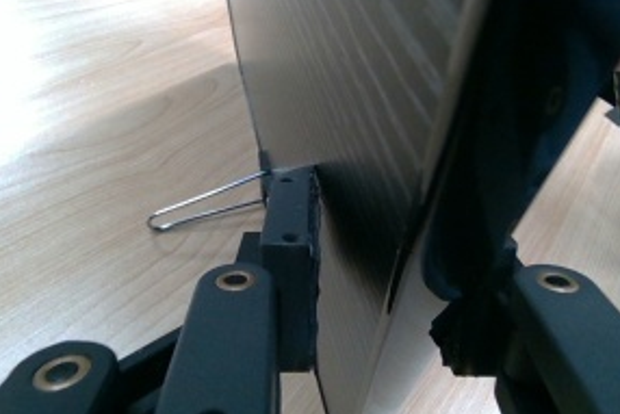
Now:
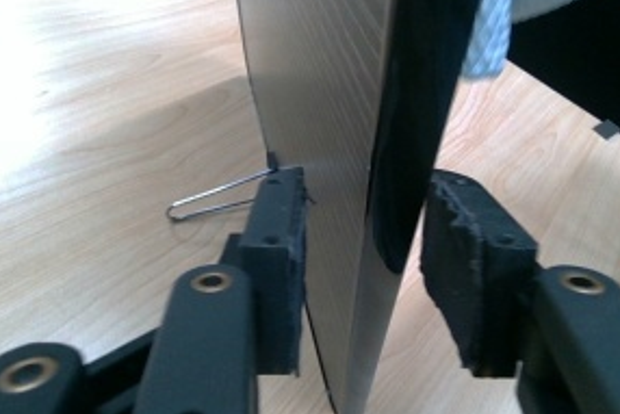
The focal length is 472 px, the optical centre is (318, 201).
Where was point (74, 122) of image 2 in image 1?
[45, 119]
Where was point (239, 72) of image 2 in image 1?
[227, 59]
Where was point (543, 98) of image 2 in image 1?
hidden
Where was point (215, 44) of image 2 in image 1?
[201, 28]
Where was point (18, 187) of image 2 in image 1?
out of view
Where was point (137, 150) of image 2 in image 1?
[116, 150]
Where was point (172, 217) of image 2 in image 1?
[154, 227]
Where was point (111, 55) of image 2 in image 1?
[87, 42]
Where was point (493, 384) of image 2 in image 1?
hidden
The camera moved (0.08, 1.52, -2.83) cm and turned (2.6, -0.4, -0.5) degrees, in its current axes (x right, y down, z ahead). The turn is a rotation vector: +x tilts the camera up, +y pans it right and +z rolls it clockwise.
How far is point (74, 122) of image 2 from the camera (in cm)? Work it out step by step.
In image 1: (45, 119)
Lens distortion: small
With the camera's turn undone = (45, 119) rotated by (-2.6, 0.4, 0.5) degrees = (52, 139)
Shift in x = 52 - 74 = -22 px
Pixels from centre = 52 - 318 = -266 px
Depth = (focal length · move right - pixels from centre · move ahead) / shift = (472 · 0.08 - (-266) · (-2.83)) / (-22) = (37.76 - 752.78) / (-22) = -715.02 / (-22) = 32.5 cm
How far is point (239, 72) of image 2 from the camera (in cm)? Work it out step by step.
In image 1: (227, 59)
Lens distortion: small
With the camera's turn undone = (227, 59) rotated by (-2.6, 0.4, 0.5) degrees = (233, 81)
Shift in y = 81 - 72 = 9 px, too small to triangulate
Estimated depth ≈ 41.0 cm
